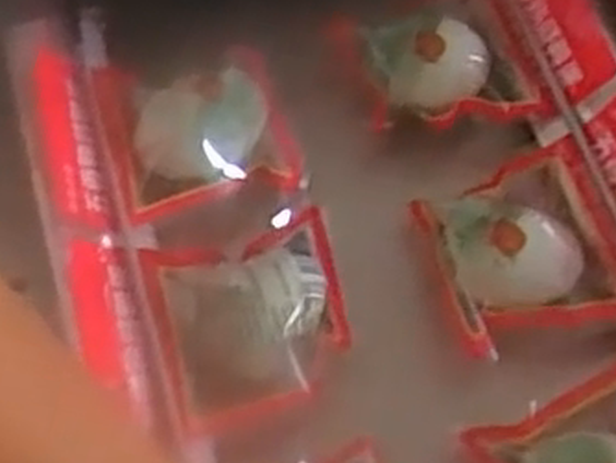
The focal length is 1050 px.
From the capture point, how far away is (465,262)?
0.43 metres

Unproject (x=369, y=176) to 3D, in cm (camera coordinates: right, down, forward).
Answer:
(2.8, -2.6, 49.1)

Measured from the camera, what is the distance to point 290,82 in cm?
51.2

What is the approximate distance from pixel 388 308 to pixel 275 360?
7.5 cm

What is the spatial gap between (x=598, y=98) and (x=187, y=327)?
0.20 meters

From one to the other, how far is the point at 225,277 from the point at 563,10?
19.7 cm

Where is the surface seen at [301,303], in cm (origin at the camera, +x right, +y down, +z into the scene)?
(-0.3, 2.9, 42.3)

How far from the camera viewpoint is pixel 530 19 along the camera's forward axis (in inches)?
19.07

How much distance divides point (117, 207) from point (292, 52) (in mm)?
127

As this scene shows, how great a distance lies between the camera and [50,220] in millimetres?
438

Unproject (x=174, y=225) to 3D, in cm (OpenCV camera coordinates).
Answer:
(-5.8, -0.2, 45.4)

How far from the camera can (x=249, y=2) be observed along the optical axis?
57.0cm

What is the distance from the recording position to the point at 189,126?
0.46 metres

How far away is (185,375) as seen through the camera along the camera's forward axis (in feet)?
1.39

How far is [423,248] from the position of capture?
46.7 cm

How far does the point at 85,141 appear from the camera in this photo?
0.46m

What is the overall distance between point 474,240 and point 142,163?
15.0cm
